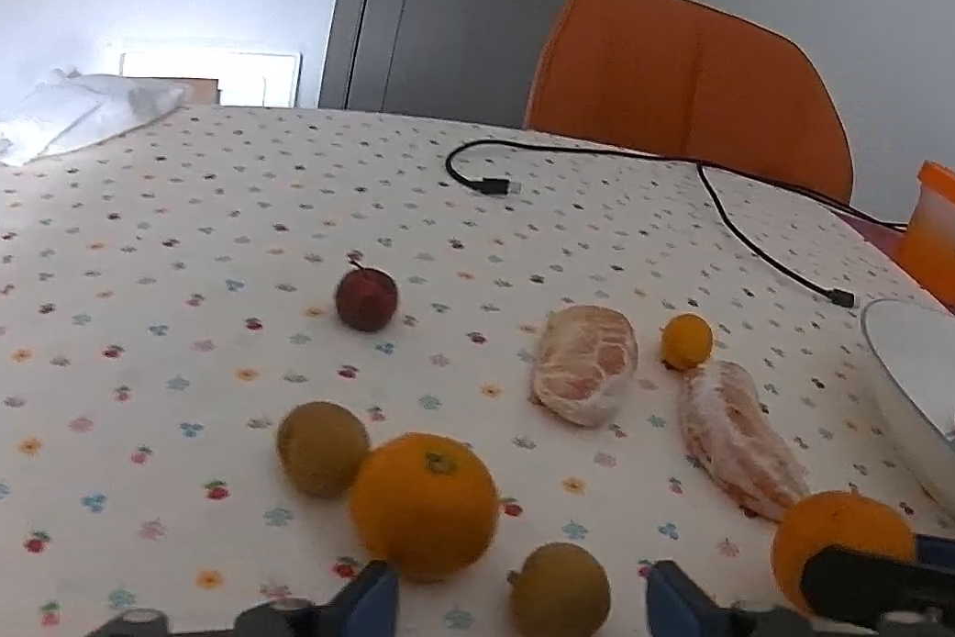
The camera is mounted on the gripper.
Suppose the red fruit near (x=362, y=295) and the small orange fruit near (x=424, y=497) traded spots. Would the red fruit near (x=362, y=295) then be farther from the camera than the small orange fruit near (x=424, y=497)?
No

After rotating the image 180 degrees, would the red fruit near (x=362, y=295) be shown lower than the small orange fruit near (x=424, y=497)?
Yes

